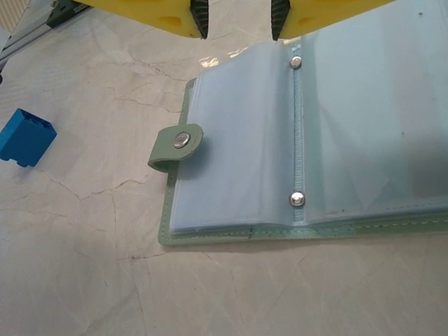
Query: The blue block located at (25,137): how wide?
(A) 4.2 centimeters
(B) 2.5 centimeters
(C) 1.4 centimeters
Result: A
